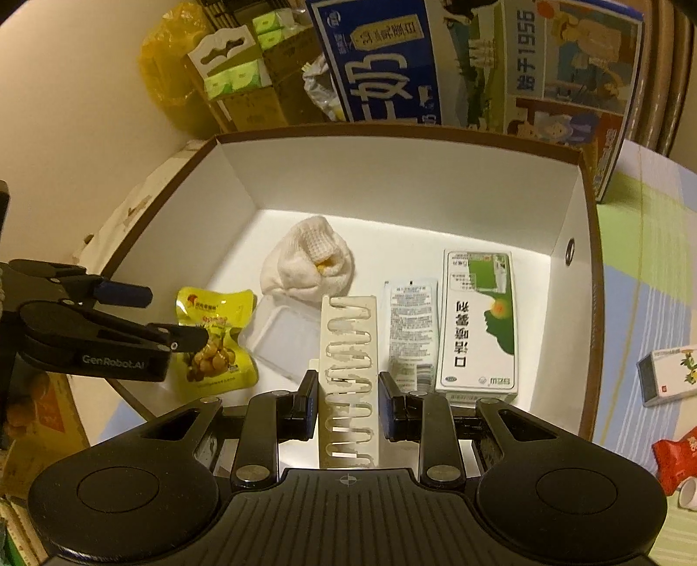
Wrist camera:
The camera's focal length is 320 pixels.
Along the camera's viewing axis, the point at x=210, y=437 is 7.2 centimeters out.
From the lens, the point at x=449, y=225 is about 28.4 centimeters away.
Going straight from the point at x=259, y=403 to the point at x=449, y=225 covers 24.9 centimeters.
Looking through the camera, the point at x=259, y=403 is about 8.9 centimeters away.
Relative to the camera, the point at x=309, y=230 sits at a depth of 26.6 centimeters.
